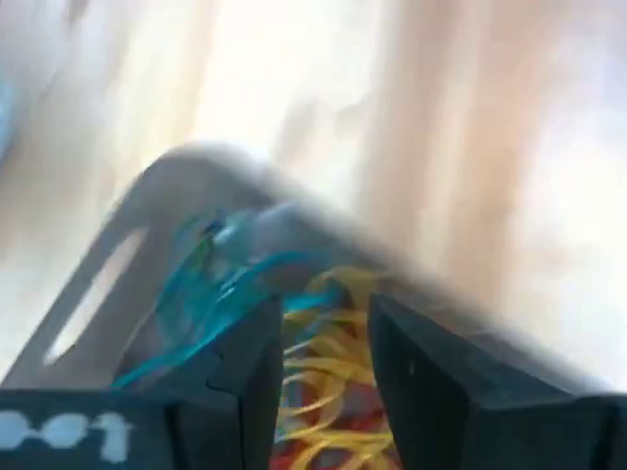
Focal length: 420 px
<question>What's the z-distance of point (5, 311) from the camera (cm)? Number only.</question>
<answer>21.1</answer>
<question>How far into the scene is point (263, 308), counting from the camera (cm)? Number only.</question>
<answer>9.5</answer>
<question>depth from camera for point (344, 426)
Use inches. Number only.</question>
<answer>7.8</answer>
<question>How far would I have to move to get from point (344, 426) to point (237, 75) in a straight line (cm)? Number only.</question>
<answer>18.6</answer>
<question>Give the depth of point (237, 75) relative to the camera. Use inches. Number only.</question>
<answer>8.9</answer>
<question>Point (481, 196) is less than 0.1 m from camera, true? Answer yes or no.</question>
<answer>No</answer>
